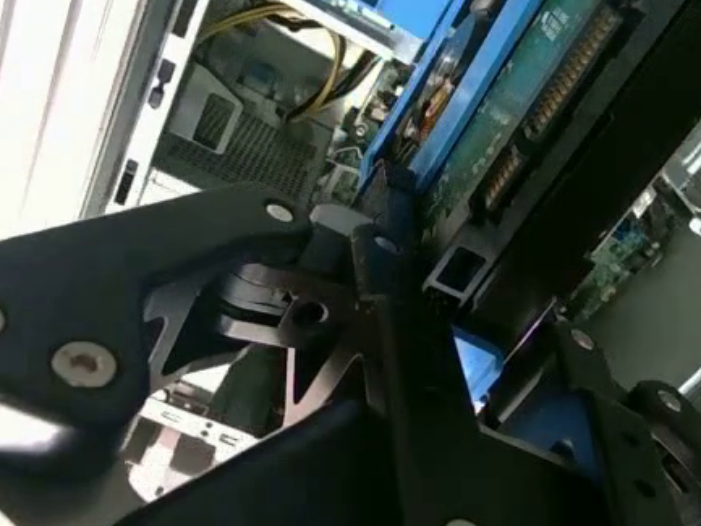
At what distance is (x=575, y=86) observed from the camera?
0.096 metres

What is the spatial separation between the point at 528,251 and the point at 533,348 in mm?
23

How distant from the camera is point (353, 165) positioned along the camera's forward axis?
439 mm

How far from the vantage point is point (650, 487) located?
82 millimetres

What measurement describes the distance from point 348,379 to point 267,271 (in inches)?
0.91

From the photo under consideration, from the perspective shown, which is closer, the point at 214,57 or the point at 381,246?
the point at 381,246

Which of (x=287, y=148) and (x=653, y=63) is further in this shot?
(x=287, y=148)

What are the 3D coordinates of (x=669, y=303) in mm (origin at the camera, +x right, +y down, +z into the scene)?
(215, 27, 415)

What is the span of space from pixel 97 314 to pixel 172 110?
24.4 cm

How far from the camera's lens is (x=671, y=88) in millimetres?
92

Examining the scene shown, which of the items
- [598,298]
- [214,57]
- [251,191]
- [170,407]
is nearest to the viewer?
[251,191]

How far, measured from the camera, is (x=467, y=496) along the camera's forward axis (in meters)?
0.069

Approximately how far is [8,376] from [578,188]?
8.2 centimetres

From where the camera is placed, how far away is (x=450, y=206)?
121 millimetres

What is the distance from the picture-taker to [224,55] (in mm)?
439

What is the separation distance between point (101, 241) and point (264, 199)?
31 millimetres

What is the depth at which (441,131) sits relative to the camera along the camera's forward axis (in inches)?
5.68

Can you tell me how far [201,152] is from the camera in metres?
0.351

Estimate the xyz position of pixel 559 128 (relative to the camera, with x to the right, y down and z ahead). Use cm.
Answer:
(3.3, -2.1, 10.0)

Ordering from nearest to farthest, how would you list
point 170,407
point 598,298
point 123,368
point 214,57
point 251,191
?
point 123,368 < point 251,191 < point 170,407 < point 214,57 < point 598,298

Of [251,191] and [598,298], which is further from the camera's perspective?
[598,298]

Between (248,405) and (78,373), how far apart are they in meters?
0.357

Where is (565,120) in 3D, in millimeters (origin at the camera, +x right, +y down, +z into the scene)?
(34, -23, 99)
